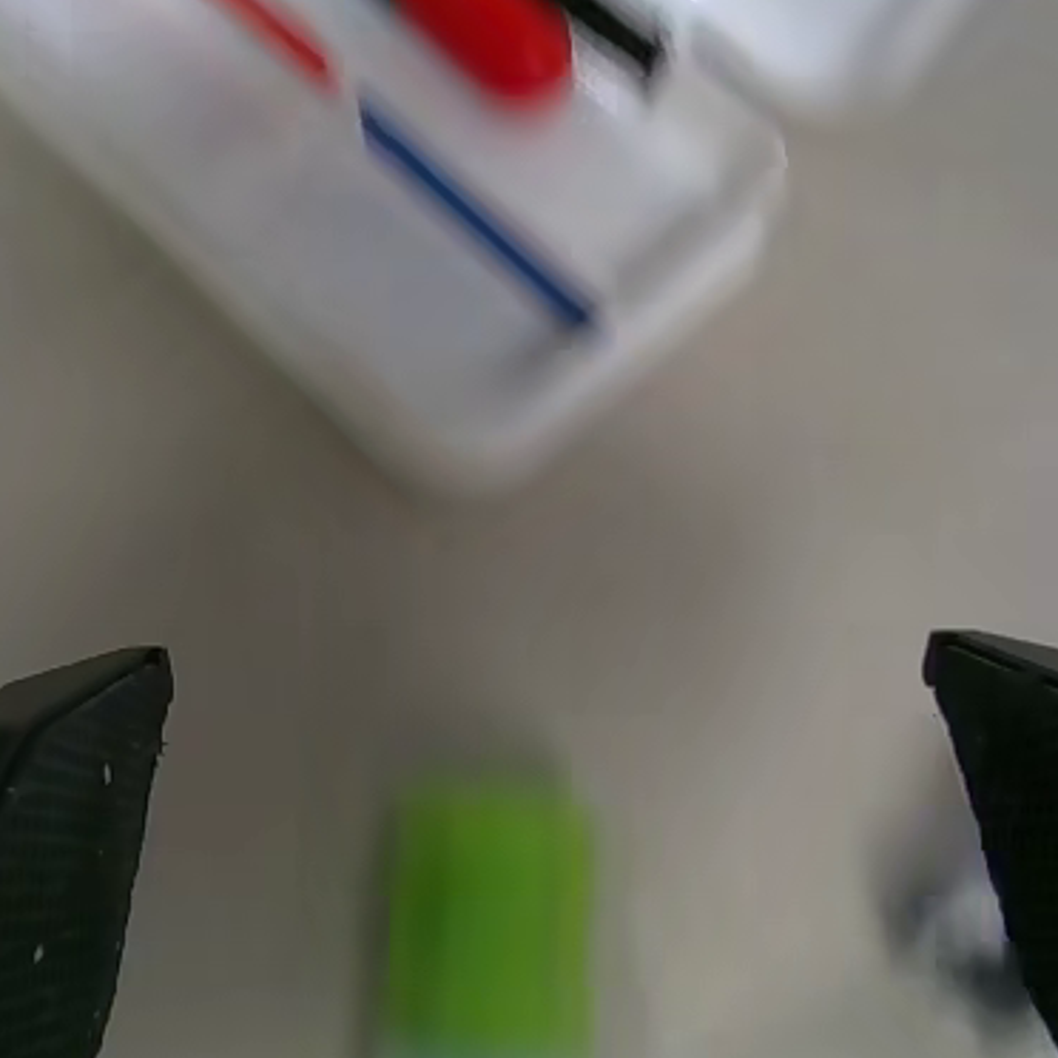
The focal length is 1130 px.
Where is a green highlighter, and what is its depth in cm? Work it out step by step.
Location: (484, 1002)
Opposite edges: (375, 1012), (594, 1023)
Size in the image = sqrt((594 - 375)^2 + (1023 - 1012)^2) = 219 px
Actual size: about 2.9 cm
Distance = focal length * actual size / size in the image = 1130 * 2.9 / 219 = 15.0 cm
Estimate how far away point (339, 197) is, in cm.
19.3
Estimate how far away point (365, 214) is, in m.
0.192
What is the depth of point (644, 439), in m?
0.180
